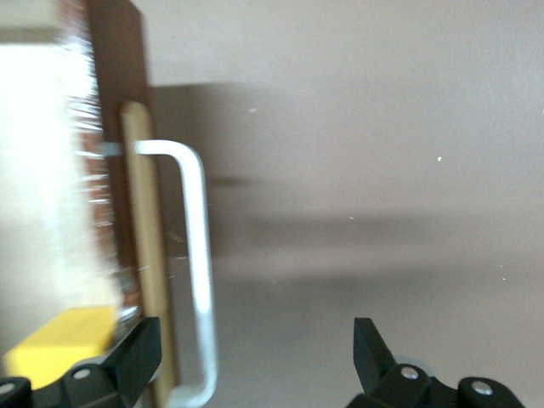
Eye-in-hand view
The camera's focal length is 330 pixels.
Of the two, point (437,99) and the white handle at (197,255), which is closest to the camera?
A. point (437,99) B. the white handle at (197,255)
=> B
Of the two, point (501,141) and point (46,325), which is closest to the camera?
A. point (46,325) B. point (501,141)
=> A
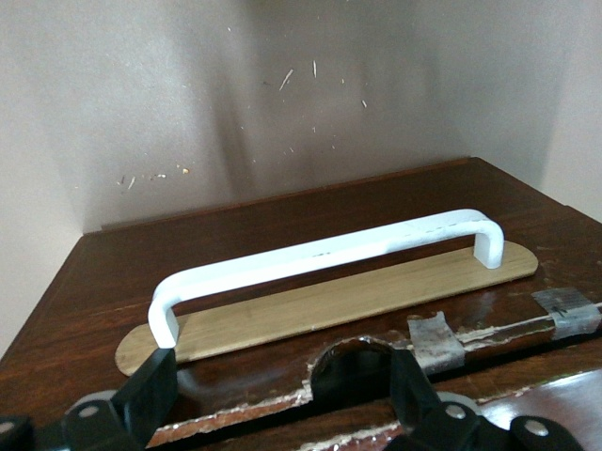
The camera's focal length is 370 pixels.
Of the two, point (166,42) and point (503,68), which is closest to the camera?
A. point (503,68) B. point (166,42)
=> B
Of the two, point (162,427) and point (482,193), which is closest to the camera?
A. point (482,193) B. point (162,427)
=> B
